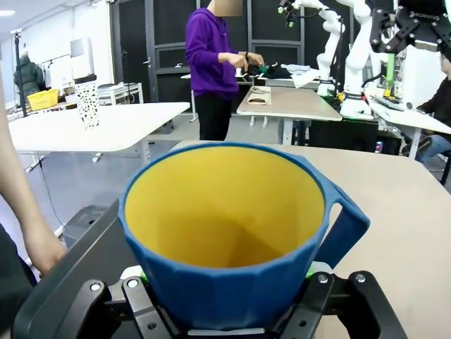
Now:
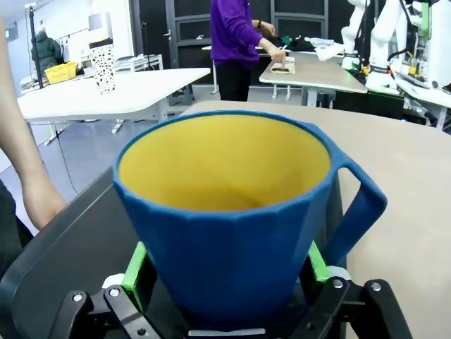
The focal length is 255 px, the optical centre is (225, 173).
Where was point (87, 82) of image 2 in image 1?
[71, 115]
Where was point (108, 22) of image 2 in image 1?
[89, 49]
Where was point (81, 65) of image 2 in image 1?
[63, 92]
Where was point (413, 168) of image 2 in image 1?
[378, 201]
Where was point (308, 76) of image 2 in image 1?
[284, 106]
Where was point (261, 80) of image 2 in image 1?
[238, 112]
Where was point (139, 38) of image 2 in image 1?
[119, 65]
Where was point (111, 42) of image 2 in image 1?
[95, 78]
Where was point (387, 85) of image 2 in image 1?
[362, 111]
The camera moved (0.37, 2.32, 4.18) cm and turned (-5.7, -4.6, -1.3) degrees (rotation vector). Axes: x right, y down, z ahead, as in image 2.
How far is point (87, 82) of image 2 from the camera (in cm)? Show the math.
Same point in image 1: (71, 115)
Lens distortion: too large to triangulate
Depth: about 105.3 cm
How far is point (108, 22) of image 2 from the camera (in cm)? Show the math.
Same point in image 1: (89, 49)
Lens distortion: too large to triangulate
Depth: about 418.9 cm
